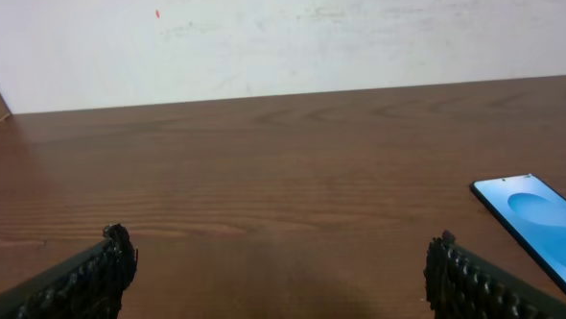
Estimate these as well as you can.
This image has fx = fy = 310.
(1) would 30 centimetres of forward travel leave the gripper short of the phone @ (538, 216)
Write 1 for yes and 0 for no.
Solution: 0
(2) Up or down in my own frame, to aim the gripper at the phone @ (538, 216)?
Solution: down
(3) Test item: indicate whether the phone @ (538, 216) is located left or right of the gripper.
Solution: right
